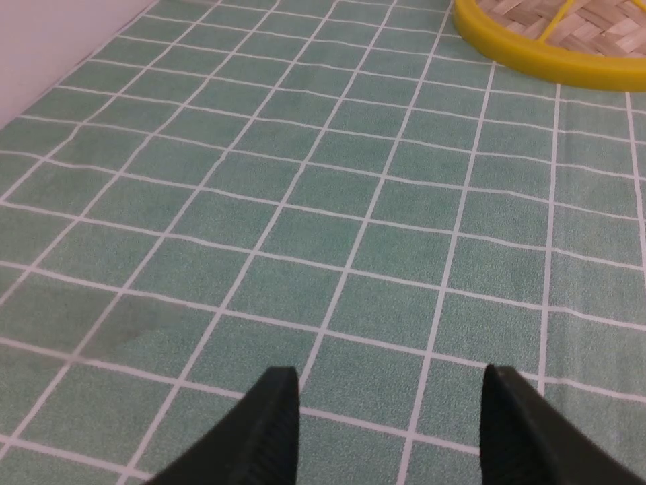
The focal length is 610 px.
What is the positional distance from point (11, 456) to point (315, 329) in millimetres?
127

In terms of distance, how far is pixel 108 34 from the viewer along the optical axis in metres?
0.509

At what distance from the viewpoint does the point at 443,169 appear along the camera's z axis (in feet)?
1.195

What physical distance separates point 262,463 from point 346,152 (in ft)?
0.995

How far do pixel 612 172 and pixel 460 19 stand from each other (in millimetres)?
194

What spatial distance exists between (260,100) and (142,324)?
19.8 cm

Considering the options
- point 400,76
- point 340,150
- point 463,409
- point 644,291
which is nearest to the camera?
point 463,409

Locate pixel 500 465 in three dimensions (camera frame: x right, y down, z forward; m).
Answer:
(0.030, 0.037, 0.099)

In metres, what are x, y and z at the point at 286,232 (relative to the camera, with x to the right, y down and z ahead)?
(-0.019, -0.006, 0.327)

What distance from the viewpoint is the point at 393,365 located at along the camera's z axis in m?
0.262

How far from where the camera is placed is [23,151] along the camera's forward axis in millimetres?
382

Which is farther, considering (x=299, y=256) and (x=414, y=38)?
(x=414, y=38)

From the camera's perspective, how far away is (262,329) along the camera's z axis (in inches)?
10.96

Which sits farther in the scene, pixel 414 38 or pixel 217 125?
pixel 414 38

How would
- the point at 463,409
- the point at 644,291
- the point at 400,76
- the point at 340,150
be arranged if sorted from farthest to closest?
the point at 400,76 > the point at 340,150 > the point at 644,291 > the point at 463,409

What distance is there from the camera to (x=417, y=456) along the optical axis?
23.2cm

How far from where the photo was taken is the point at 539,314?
28.1 cm

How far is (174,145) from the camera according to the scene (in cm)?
38.5

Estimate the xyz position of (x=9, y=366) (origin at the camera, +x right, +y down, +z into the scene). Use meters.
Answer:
(-0.131, 0.052, 0.267)

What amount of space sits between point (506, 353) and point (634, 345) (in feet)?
0.194

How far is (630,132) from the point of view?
391 mm

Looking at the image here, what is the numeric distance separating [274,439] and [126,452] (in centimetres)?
16.4

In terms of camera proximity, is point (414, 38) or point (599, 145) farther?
point (414, 38)
